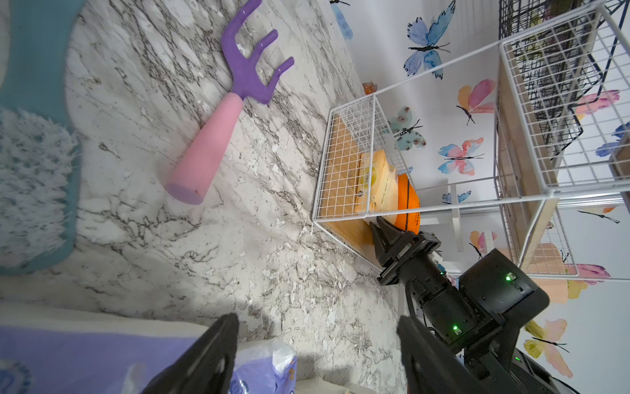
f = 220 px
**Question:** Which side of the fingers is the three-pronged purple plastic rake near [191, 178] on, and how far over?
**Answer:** Approximately 3.5 inches left.

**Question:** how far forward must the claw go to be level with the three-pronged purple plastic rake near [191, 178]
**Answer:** The three-pronged purple plastic rake near [191, 178] is 3.3 inches ahead.

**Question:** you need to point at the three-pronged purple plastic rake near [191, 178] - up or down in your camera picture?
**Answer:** Up in the wrist-cam view.

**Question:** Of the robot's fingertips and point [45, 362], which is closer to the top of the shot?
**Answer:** The robot's fingertips are closer to the top edge than point [45, 362].

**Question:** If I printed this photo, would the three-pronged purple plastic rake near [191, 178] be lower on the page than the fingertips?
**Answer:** No.

